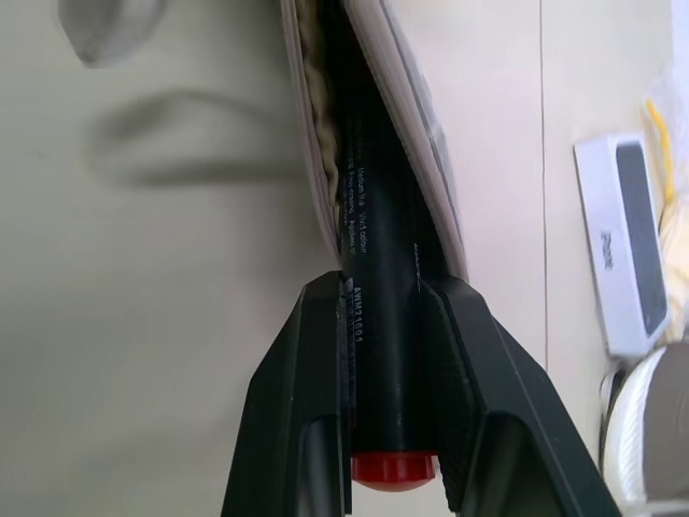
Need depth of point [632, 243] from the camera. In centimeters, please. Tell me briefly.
32.7 centimeters or so.
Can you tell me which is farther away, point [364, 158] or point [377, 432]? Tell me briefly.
I'd go with point [364, 158].
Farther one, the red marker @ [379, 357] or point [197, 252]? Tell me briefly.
Point [197, 252] is the more distant one.
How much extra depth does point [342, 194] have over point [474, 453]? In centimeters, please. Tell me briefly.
My estimate is 3.7 centimeters.
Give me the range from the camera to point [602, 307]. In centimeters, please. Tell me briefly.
It's roughly 34.4 centimeters from the lens.
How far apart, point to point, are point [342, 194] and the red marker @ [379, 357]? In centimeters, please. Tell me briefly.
Looks like 3.9 centimeters.
